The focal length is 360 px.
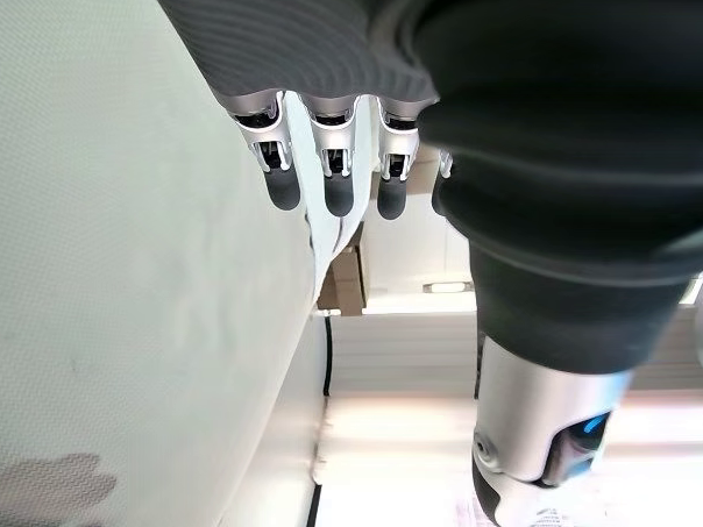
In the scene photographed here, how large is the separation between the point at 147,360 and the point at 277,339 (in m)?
0.227

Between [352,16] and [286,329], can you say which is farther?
[286,329]

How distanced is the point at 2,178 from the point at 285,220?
34.4cm

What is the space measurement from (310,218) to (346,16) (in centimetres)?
57.3

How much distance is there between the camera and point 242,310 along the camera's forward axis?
15.44 inches

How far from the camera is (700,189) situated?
0.137 feet

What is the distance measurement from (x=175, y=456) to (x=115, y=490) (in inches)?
1.83

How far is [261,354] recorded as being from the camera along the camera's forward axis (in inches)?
17.07

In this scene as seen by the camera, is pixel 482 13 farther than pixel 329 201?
No

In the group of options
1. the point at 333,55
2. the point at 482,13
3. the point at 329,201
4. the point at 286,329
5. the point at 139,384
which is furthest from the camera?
the point at 286,329

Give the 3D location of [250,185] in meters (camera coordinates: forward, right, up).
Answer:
(0.415, -0.111, 0.086)

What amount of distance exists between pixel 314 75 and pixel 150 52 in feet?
0.855

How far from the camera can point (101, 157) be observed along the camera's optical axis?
0.235m

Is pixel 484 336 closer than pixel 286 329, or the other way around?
pixel 484 336

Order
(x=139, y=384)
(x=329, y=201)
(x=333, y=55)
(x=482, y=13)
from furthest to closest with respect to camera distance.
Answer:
(x=139, y=384) > (x=329, y=201) > (x=333, y=55) > (x=482, y=13)

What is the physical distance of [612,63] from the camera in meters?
0.042

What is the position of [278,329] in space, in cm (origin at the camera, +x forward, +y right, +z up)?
(48.8, -9.7, -9.1)

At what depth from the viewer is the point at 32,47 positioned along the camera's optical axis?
0.197m

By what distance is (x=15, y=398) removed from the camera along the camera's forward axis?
0.197 metres

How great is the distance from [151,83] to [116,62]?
30 mm

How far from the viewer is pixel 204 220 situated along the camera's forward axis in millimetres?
330

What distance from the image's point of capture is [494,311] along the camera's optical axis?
0.197 feet

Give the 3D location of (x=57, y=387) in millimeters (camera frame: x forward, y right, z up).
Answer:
(212, -171, -73)
